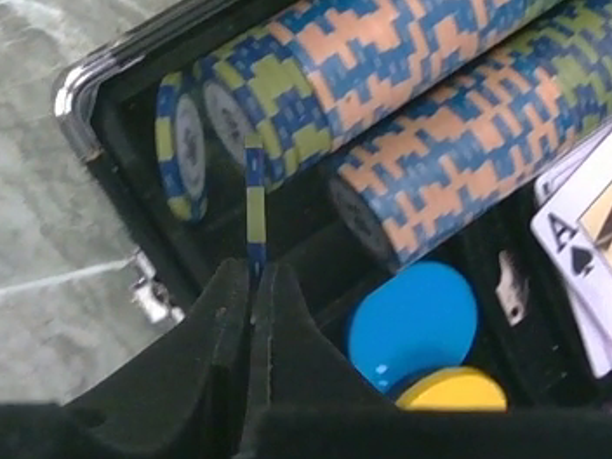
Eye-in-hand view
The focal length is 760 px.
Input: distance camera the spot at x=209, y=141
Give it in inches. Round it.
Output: Around 8 in.
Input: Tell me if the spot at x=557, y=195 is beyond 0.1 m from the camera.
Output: Yep.
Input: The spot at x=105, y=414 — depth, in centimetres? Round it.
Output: Depth: 8 cm.
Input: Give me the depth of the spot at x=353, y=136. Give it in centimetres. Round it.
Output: It's about 21 cm away.
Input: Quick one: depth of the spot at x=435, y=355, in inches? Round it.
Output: The spot at x=435, y=355 sits about 10 in away.
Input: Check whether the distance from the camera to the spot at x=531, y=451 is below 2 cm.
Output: Nope.
